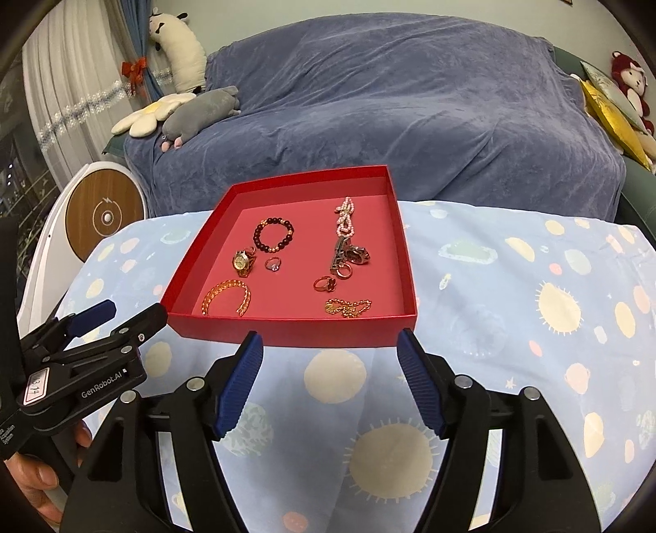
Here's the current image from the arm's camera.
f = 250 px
> the depth at the spot at pixel (331, 284)? Round it.
~26 cm
> Between the spot at pixel (271, 146) and the spot at pixel (304, 87), how much farther out is the latter? Round it.
~18 cm
> What distance separates the spot at pixel (373, 258) from the camera? Round it.
~28 cm
> Please tell me the depth of the spot at pixel (474, 374) as seen from the camera. Round it.
~17 cm
> Depth estimate for the spot at pixel (427, 81), please. Round it.
~79 cm
> Estimate the true distance between the spot at pixel (479, 145) and the spot at pixel (331, 284). Round it.
~68 cm
